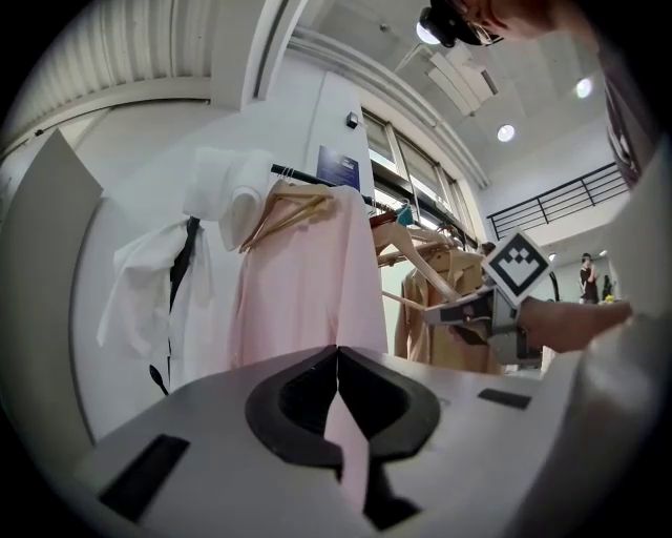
Estimate how far from the lens the spot at pixel 398,192 is.
(A) 82 cm
(B) 17 cm
(C) 37 cm
(D) 180 cm
Answer: D
So is the spot at pixel 469,197 further from the camera than 140 cm, would you say?
(A) Yes
(B) No
Answer: A
With the spot at pixel 289,378 as zero, what's the depth of the spot at pixel 444,143?
(A) 127 cm
(B) 385 cm
(C) 266 cm
(D) 183 cm
Answer: C
distance from camera to the spot at pixel 243,350?
(A) 22 cm
(B) 36 cm
Answer: B
